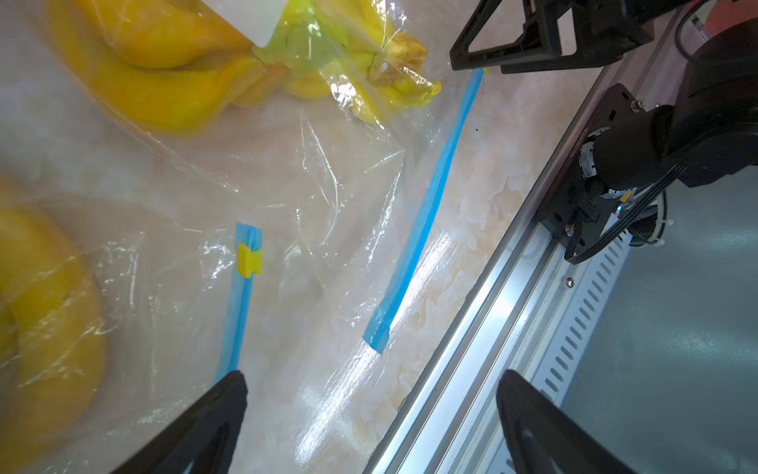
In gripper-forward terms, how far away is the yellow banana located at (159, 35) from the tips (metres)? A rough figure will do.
0.12 metres in the pointing direction.
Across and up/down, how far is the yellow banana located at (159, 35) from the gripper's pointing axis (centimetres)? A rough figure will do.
You'd move 13 centimetres to the left and 11 centimetres up.
